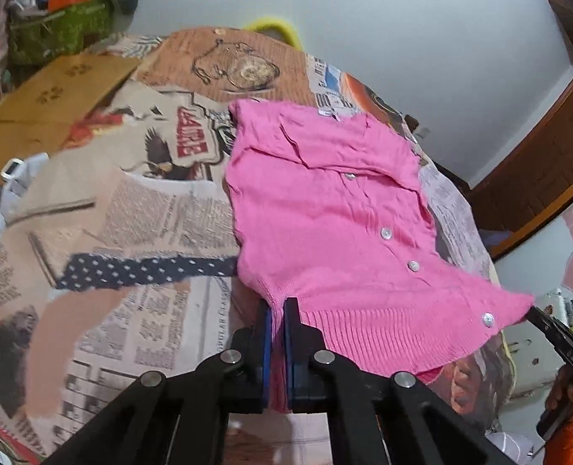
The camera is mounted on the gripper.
Question: Estimate the true distance between pixel column 130, row 363 and pixel column 221, row 169.
Answer: 22.7 centimetres.

Question: Estimate the true distance between pixel column 92, row 289 and pixel column 409, row 56.
Answer: 181.4 centimetres.

Question: Estimate the true distance between pixel column 377, row 59 and pixel column 257, row 94.
Answer: 122.3 centimetres.

Question: What's the range from the camera to pixel column 448, row 134?
Answer: 168.1 centimetres.

